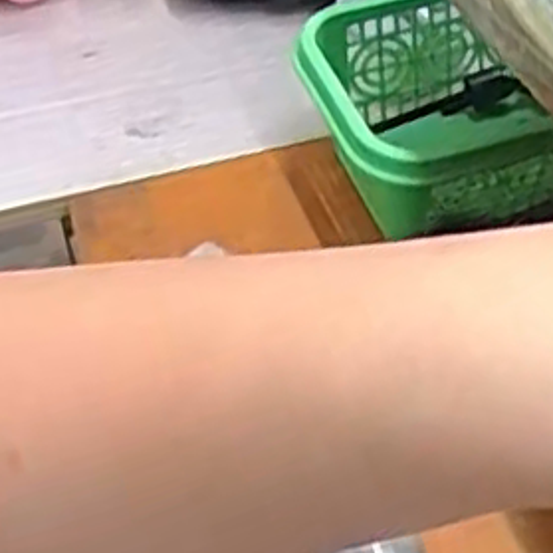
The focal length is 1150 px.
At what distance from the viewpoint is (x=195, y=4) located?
52.4 centimetres

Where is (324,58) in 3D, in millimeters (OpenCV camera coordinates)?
(17, -80, 416)

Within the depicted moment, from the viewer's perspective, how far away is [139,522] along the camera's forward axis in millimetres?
189

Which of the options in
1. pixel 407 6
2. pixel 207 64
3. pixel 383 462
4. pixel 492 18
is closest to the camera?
pixel 383 462

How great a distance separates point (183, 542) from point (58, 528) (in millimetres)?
24

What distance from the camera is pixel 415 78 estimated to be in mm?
448

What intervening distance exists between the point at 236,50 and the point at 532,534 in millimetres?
248

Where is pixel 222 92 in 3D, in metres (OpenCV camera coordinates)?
(-0.023, -0.077, 0.478)

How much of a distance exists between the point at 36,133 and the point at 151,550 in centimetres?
29.7

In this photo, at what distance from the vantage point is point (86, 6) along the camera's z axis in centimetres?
52.2

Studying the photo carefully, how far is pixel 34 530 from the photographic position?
0.21 metres

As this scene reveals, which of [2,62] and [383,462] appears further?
[2,62]

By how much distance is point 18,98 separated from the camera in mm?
482

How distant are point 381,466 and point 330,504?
0.01 m

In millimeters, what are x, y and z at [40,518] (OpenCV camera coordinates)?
(-40, 40, 202)

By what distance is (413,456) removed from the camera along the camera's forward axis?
0.508 ft

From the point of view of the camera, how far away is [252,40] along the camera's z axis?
19.60 inches

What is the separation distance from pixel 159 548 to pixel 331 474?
0.05m

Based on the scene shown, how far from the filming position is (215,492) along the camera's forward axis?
0.17 m

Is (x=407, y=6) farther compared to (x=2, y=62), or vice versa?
(x=2, y=62)

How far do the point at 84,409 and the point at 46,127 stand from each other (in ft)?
0.98

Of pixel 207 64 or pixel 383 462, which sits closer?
pixel 383 462

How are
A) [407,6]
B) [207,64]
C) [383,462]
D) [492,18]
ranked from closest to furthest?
[383,462]
[492,18]
[407,6]
[207,64]
